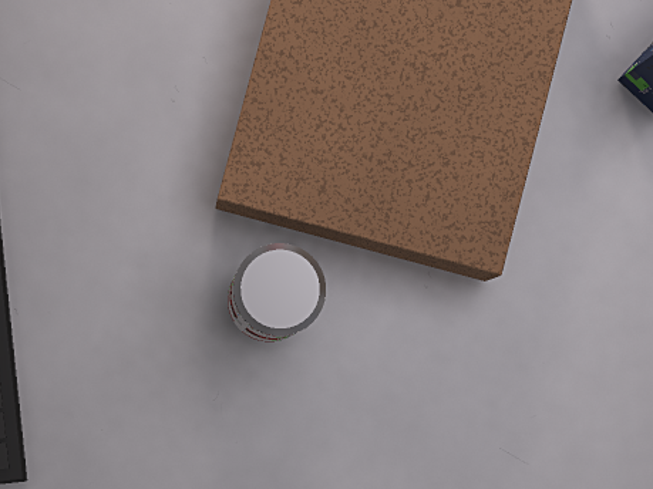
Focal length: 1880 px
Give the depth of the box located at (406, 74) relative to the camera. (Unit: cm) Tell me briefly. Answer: Depth: 115.6 centimeters.
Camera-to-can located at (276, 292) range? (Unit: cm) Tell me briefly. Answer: Its depth is about 106.8 centimeters.
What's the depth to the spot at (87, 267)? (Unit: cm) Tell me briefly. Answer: I'd estimate 119.4 centimeters.
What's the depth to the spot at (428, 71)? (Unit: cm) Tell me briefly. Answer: 115.7 centimeters.
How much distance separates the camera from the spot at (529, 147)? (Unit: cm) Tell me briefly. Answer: I'd estimate 115.8 centimeters.
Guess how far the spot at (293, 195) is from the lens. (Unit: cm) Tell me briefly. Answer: Looks like 114.4 centimeters.
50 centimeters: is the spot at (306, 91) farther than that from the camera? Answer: Yes.
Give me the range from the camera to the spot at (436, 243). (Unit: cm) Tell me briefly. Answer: Close to 114.9 centimeters.
